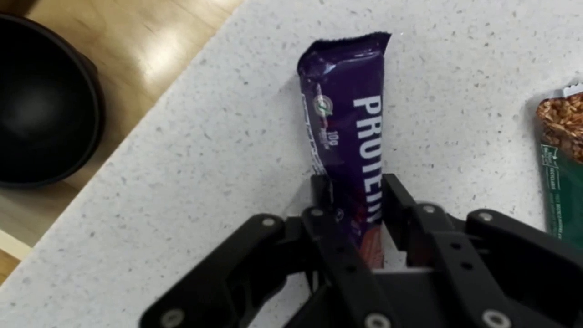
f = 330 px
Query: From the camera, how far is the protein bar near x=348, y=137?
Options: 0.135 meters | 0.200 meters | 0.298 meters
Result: 0.135 meters
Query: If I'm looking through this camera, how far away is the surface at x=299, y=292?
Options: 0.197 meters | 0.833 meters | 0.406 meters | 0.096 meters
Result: 0.197 meters
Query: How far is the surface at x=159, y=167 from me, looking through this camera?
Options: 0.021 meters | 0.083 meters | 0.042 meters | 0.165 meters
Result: 0.165 meters
